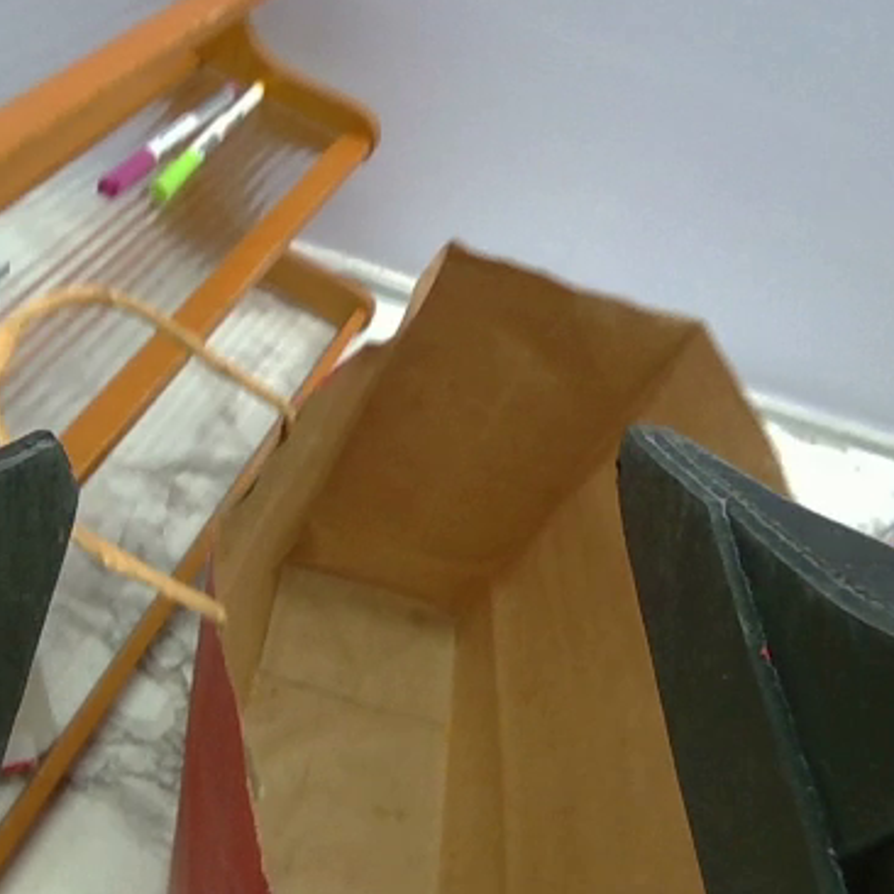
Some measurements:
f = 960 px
Left of the end effector or right of it, where's the bag located at x=431, y=660?
Answer: right
how far do I still have to push forward to be even with the bag located at x=431, y=660
Answer: 0.123m
